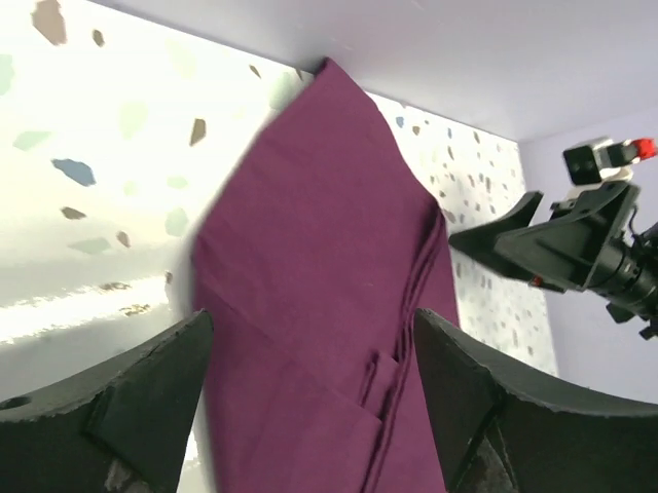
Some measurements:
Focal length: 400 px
Input: How far must the jaws travel forward to reach the level of the cloth at column 321, row 247?
Output: 9.7 centimeters.
